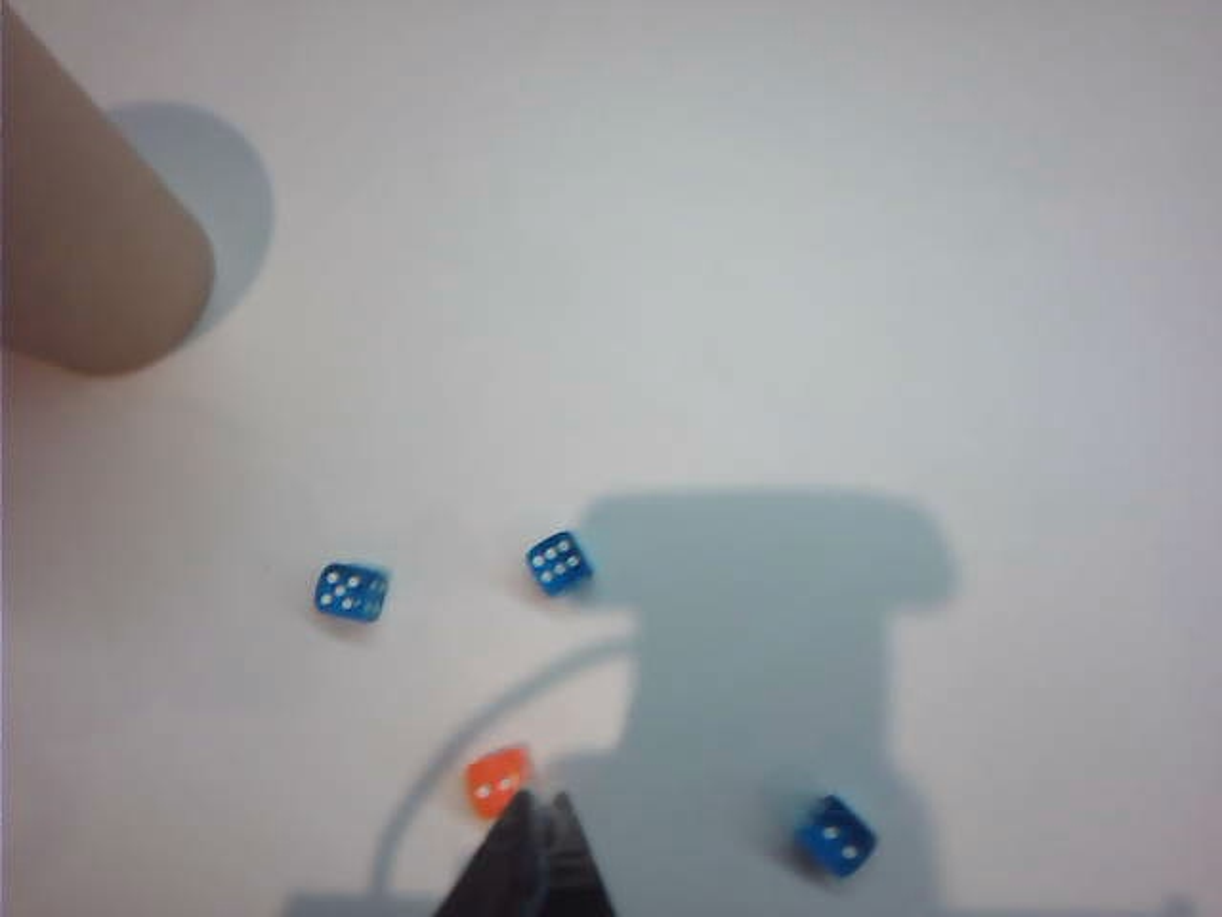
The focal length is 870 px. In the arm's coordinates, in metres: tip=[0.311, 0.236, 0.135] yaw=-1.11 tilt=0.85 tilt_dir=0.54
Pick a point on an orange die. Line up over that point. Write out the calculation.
Orange die: pixel (499, 774)
Where the gripper would land: (629, 756)
Error right in the picture ≈ -0.025 m
Error up in the picture ≈ -0.004 m
Picture right, in the arm's axes = (cos(yaw), sin(yaw)) = (cos(-1.11), sin(-1.11)) = (0.445, -0.896)
Picture up, in the arm's axes = (-sin(yaw), cos(yaw)) = (0.896, 0.445)
Move = error right × picture right + error up × picture up = -0.025 × (0.445, -0.896) + (-0.004) × (0.896, 0.445) = (-0.015, 0.021) m
Goal = tip + move = (0.311, 0.236) + (-0.015, 0.021) = (0.296, 0.257) m
Distance to move = √((-0.015)² + 0.021²) = 0.026 m
Already lined up (within 0.02 m)? 0.026 ≥ 0.02, so no
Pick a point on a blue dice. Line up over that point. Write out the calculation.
Blue dice: pixel (833, 839)
Where the gripper would land: (629, 756)
Error right in the picture ≈ 0.042 m
Error up in the picture ≈ -0.014 m
Picture right, in the arm's axes = (cos(yaw), sin(yaw)) = (cos(-1.11), sin(-1.11)) = (0.445, -0.896)
Picture up, in the arm's axes = (-sin(yaw), cos(yaw)) = (0.896, 0.445)
Move = error right × picture right + error up × picture up = 0.042 × (0.445, -0.896) + (-0.014) × (0.896, 0.445) = (0.006, -0.044) m
Goal = tip + move = (0.311, 0.236) + (0.006, -0.044) = (0.317, 0.192) m
Distance to move = √(0.006² + (-0.044)²) = 0.044 m
Already lined up (within 0.02 m)? 0.044 ≥ 0.02, so no
